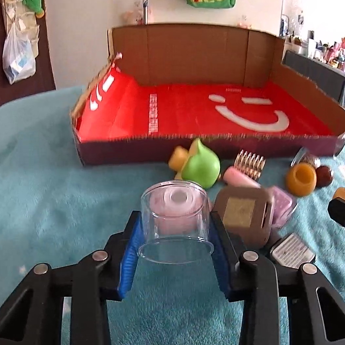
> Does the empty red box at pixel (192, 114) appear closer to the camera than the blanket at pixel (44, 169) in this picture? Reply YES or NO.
NO
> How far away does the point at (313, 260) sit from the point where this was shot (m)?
0.117 m
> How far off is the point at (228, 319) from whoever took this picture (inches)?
4.2 in
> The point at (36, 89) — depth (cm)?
96.6 cm
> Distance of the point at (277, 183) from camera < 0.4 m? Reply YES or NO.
YES
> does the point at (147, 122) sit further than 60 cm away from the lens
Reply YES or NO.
NO
